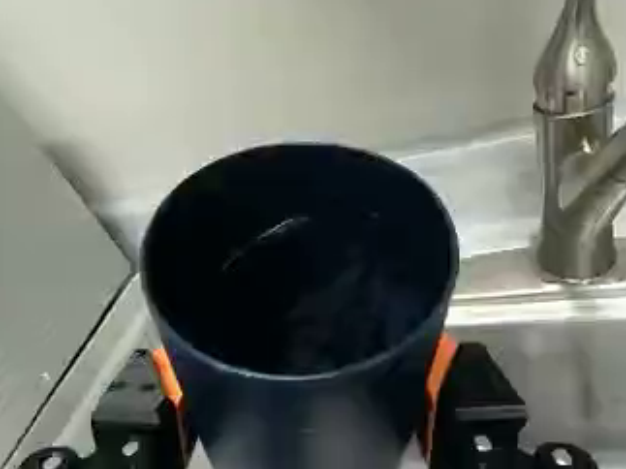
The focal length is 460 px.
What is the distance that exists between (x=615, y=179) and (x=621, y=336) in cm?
16.4

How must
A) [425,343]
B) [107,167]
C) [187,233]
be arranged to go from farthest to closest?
[107,167] → [187,233] → [425,343]

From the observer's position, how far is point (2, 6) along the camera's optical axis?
456 mm

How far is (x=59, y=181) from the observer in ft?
1.592

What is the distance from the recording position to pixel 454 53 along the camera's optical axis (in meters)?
0.409

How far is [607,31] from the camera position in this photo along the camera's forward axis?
37.7 centimetres

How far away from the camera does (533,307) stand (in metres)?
0.383

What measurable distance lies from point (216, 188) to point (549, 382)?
386 mm

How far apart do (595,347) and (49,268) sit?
50.8 cm

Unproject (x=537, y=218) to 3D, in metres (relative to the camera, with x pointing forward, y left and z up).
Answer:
(0.457, -0.218, 0.015)

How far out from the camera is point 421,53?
1.359 ft

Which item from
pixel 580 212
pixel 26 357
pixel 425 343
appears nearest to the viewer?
pixel 425 343

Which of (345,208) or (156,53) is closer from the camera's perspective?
(345,208)

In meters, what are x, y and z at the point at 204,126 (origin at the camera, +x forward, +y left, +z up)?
(0.502, 0.119, 0.116)

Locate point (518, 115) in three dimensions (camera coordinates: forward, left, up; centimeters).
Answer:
(43.4, -18.8, 10.9)

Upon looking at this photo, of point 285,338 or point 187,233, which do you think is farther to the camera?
point 285,338

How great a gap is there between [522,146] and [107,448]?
416 millimetres

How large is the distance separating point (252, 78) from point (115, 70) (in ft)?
0.487

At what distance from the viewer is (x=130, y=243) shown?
59.2cm

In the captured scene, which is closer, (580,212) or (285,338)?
(285,338)

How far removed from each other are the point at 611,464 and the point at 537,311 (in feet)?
0.632

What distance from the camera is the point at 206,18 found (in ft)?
1.407

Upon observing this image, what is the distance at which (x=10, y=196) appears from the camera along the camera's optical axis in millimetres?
434
